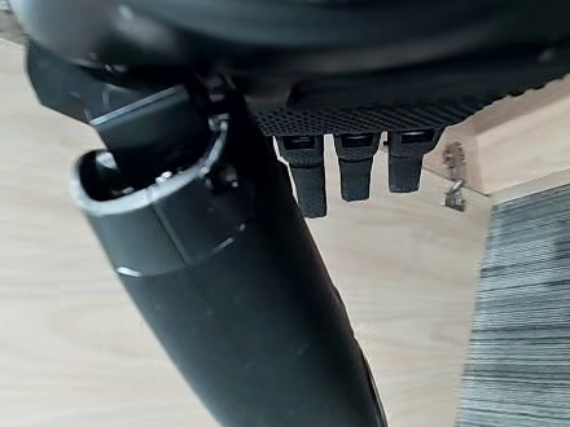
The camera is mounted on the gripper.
> Find the real distance, not the image one, between the surface at (514, 211) and the surface at (411, 364). Roughly is fine.
Approx. 31 centimeters
> How far back from the lens is the surface at (166, 132)? Roughly is fine.
Approx. 6 centimeters
> Find the depth of the surface at (514, 211). Roughly is fine.
Approx. 63 centimeters
> When you look at this photo, can you tell me which of the two, the surface at (509, 237) or the surface at (319, 259), is positioned farther away from the camera that took it?
The surface at (509, 237)
